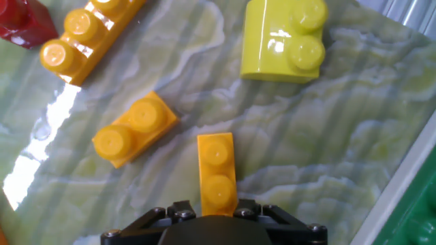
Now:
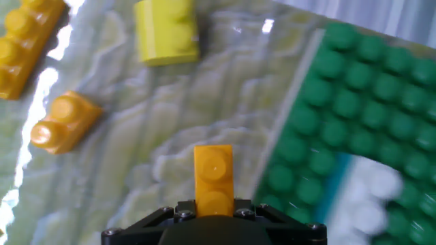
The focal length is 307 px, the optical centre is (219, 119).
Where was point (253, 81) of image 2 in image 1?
[369, 123]
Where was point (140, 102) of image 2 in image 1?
[226, 120]
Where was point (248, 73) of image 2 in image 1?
[366, 111]
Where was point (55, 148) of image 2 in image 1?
[121, 160]
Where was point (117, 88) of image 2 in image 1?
[202, 98]
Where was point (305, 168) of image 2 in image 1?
out of view
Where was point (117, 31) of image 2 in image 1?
[216, 29]
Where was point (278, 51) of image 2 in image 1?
[408, 92]
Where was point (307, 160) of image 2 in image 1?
out of view
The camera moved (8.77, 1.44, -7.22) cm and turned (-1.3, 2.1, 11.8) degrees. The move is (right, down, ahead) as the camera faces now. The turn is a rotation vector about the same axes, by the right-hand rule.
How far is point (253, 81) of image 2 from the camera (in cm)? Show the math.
In image 1: (369, 123)
Lens distortion: small
With the camera's turn undone = (369, 123) rotated by (1.3, -2.1, -11.8) degrees = (353, 87)
Shift in x = 353 − 253 = 100 px
Pixels from centre = 353 − 219 = 134 px
Depth = (focal length × move right − pixels from centre × move ahead) ÷ shift = (307 × 8.77 − 134 × (-7.22)) ÷ 100 = (2692.39 − (-967.48)) ÷ 100 = 3659.87 ÷ 100 = 36.6 cm
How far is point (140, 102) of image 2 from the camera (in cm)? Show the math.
In image 1: (226, 120)
Lens distortion: small
With the camera's turn undone = (226, 120) rotated by (1.3, -2.1, -11.8) degrees = (214, 113)
Shift in x = 214 − 140 = 74 px
Pixels from centre = 214 − 219 = -5 px
Depth = (focal length × move right − pixels from centre × move ahead) ÷ shift = (307 × 8.77 − (-5) × (-7.22)) ÷ 74 = (2692.39 − 36.1) ÷ 74 = 2656.29 ÷ 74 = 35.9 cm
